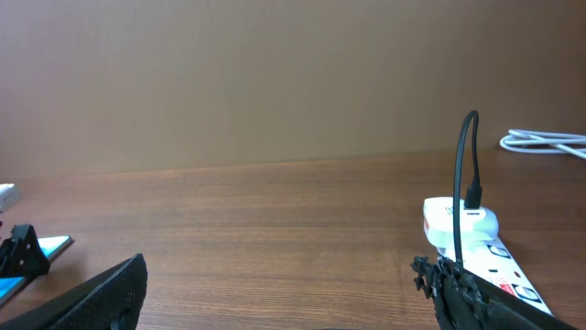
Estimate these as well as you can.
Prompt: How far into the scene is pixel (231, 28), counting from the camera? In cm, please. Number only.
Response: 55.1

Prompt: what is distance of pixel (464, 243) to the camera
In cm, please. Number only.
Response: 31.2

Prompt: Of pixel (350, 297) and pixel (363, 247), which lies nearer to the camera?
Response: pixel (350, 297)

